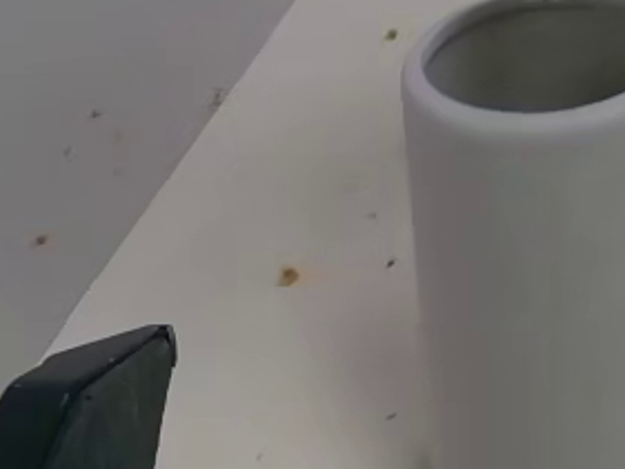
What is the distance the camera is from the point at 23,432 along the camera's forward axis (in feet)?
0.24

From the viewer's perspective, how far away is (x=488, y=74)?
19.8 centimetres

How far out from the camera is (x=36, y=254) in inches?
16.76

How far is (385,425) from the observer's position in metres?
0.28

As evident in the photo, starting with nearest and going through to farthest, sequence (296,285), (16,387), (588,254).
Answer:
(16,387), (588,254), (296,285)

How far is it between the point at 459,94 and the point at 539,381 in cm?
6.9

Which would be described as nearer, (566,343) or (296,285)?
(566,343)

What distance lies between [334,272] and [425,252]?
152 millimetres

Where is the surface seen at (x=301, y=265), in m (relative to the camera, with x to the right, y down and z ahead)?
(-0.004, 0.013, 0.363)

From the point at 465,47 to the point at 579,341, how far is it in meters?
0.07

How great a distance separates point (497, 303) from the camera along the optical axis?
0.19 metres

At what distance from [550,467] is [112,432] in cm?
15.3

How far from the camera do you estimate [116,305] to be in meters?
0.38

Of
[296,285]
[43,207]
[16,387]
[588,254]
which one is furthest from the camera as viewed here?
[43,207]

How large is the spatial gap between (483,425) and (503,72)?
86mm

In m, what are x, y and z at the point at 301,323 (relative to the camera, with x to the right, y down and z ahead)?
(-0.004, 0.034, 0.334)

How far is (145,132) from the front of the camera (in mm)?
495

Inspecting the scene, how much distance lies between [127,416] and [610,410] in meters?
0.14

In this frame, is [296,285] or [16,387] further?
[296,285]

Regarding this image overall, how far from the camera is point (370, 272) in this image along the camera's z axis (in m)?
0.34

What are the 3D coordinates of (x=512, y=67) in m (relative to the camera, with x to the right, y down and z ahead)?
(0.046, -0.038, 0.199)

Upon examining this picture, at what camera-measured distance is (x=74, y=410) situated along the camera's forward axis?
7.5cm
